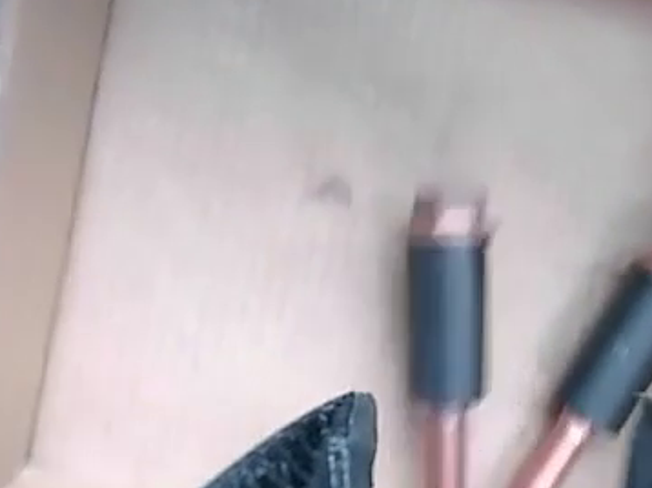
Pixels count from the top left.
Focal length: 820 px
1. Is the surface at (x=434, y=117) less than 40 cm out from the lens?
Yep.
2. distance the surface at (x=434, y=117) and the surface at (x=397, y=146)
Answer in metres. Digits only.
0.011
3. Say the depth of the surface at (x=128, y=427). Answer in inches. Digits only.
8.1
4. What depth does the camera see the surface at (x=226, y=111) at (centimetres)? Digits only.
20.7
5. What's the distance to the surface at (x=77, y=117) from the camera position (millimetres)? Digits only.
203
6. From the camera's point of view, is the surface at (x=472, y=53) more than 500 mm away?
Nope.
